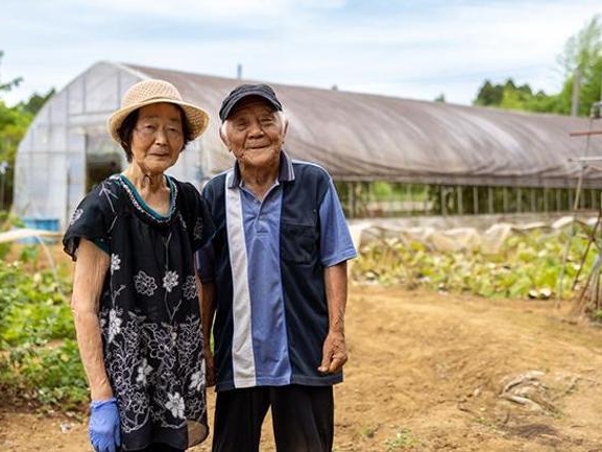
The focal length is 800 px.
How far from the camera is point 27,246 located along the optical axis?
9084mm

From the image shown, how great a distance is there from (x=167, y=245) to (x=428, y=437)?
7.14 feet

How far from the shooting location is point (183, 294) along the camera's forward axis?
7.70ft

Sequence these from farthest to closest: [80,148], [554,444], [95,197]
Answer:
[80,148] > [554,444] > [95,197]

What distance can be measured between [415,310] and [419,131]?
31.1 feet

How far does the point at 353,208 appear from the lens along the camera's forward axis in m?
14.0

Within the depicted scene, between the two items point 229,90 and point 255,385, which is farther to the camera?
point 229,90

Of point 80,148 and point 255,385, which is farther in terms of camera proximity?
point 80,148

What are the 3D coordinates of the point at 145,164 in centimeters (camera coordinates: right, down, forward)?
(-45, -18, 232)

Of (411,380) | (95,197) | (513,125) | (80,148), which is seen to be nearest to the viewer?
(95,197)

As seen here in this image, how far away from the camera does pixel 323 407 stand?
8.51 feet

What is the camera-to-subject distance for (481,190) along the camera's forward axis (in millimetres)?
16569

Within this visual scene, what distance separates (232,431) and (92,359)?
581 millimetres

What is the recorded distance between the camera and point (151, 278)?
227cm

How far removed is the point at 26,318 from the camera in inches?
236

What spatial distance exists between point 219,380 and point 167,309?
40cm

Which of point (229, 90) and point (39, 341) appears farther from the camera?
point (229, 90)

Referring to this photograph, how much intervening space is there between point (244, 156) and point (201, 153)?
8992 mm

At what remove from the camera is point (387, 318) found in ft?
22.6

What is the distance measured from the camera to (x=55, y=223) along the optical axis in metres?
13.4

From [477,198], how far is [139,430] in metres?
14.8

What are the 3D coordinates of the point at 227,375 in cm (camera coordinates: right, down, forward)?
(-23, 47, 255)

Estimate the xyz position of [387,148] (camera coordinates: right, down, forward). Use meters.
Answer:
(1.58, -1.41, 14.73)
